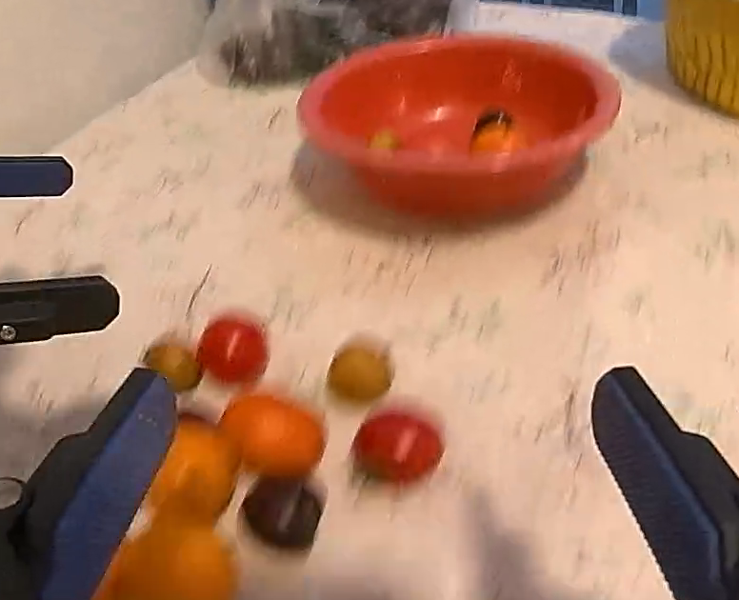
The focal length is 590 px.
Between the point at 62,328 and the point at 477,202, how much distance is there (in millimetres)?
217

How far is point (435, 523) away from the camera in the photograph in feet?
0.649

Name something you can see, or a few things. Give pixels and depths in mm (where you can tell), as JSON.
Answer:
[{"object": "red bowl", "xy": [457, 164], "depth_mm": 268}, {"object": "small yellow fruit", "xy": [382, 138]}, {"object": "dark plum", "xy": [284, 512], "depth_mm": 185}]

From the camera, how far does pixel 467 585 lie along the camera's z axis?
177mm

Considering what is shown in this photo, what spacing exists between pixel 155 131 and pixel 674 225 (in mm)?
420

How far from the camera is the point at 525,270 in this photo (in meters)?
0.288

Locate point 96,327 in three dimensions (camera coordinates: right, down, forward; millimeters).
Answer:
(-88, 11, 175)

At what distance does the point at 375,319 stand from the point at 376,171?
79 mm

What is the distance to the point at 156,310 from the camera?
11.86 inches

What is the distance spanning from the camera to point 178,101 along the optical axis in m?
0.527

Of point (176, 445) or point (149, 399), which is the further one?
point (176, 445)

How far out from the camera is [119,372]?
268mm

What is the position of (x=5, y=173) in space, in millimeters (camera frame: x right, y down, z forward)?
(-167, -52, 224)

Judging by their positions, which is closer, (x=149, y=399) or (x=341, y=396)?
(x=149, y=399)

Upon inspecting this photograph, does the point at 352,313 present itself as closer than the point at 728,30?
Yes

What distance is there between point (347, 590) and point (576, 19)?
61.4 cm

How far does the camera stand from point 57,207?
1.314 feet

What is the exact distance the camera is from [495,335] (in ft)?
0.856
